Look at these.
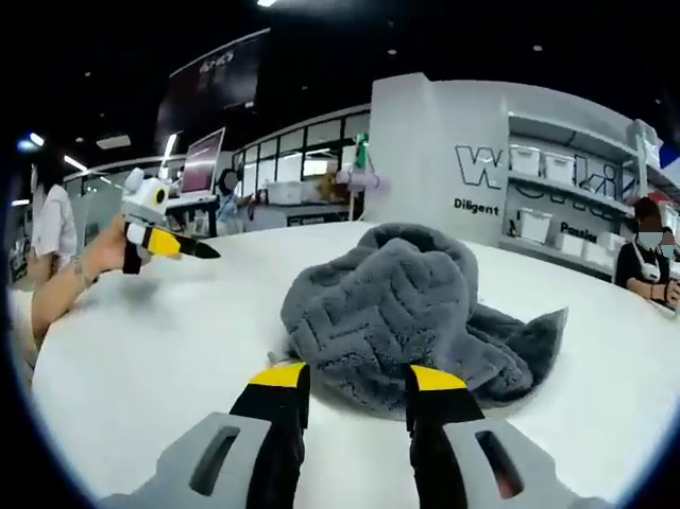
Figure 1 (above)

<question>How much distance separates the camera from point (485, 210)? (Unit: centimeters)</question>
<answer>213.3</answer>
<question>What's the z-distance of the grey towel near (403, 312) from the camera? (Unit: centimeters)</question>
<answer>14.1</answer>
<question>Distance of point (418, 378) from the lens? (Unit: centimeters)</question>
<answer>8.8</answer>
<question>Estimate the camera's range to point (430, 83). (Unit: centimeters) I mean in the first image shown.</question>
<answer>202.4</answer>
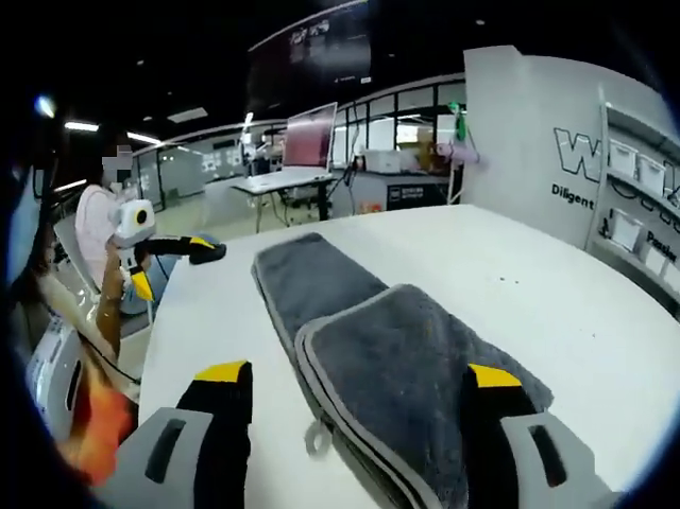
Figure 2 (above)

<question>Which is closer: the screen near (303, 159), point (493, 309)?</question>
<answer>point (493, 309)</answer>
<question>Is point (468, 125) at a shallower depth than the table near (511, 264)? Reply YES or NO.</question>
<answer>NO</answer>
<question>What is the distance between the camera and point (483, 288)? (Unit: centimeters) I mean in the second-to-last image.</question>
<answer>35.4</answer>
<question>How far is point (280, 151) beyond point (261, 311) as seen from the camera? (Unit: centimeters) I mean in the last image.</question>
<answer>354.6</answer>
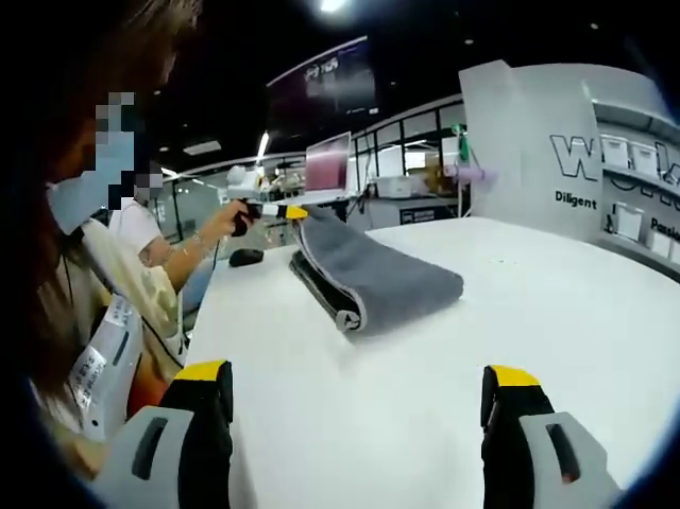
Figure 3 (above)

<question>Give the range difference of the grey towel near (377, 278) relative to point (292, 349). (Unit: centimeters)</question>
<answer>7.3</answer>
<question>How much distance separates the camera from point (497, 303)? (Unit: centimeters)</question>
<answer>28.0</answer>
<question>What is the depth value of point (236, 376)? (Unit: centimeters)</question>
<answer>18.8</answer>
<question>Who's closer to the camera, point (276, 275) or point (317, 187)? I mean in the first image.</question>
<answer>point (276, 275)</answer>
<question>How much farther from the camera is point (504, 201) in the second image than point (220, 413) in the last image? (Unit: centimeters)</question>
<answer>203.9</answer>
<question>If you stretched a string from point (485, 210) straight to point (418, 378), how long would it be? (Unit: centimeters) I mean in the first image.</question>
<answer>258.6</answer>
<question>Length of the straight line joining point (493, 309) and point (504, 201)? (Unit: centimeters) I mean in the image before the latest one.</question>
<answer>250.5</answer>
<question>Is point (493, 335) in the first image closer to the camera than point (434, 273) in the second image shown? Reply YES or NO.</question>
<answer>YES</answer>
